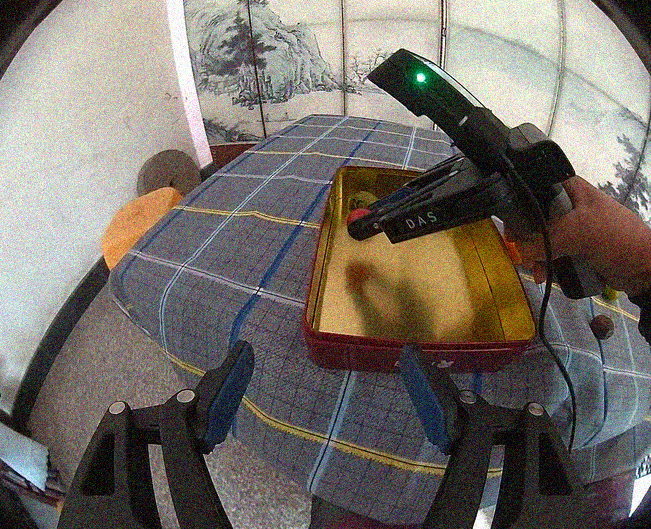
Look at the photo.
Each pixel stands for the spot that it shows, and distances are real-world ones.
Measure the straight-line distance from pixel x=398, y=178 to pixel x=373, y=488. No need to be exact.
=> 13 inches
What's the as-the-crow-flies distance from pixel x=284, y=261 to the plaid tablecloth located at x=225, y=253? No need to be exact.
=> 3 inches
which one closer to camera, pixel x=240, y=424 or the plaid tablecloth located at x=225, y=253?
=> pixel x=240, y=424
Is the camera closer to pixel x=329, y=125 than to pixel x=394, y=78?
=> nope
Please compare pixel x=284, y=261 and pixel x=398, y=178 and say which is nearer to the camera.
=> pixel x=284, y=261
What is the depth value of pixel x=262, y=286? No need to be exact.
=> 9 inches
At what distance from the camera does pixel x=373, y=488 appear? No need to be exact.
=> 5 inches
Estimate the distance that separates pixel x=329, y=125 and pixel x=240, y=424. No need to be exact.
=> 27 inches
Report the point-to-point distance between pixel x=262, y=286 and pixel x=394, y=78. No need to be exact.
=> 8 inches
